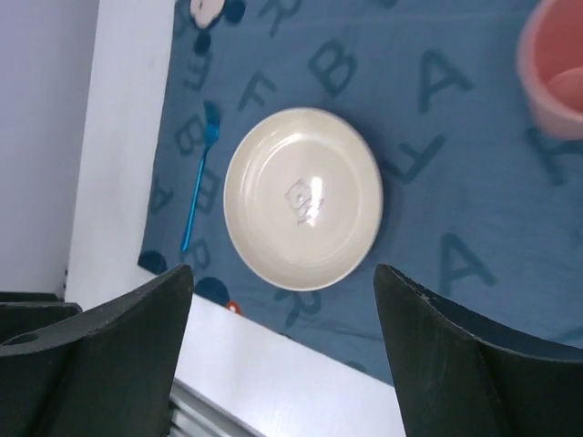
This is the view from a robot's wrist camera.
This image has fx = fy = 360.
Turning the picture 90 degrees clockwise into portrait, which half would hold the blue placemat seen at (483,222), the bottom or top?
bottom
Nudging the blue placemat seen at (483,222) so it sits further from the image's vertical centre line means moving it which way, right or left?
right
